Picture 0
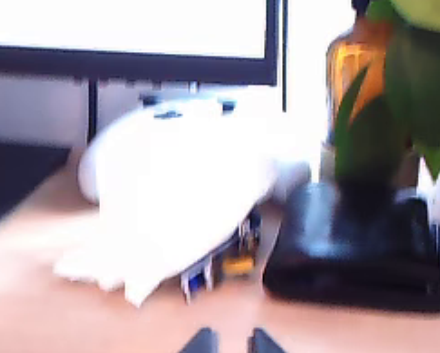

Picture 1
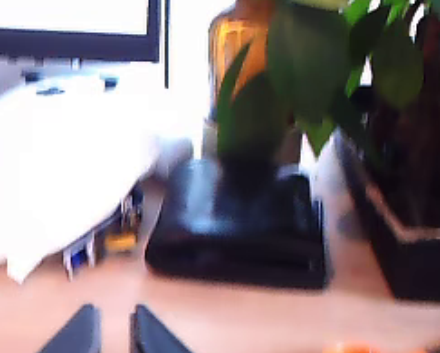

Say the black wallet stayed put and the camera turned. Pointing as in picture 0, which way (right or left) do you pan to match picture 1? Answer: right
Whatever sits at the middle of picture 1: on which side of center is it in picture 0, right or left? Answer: right
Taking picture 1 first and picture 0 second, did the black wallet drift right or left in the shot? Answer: right
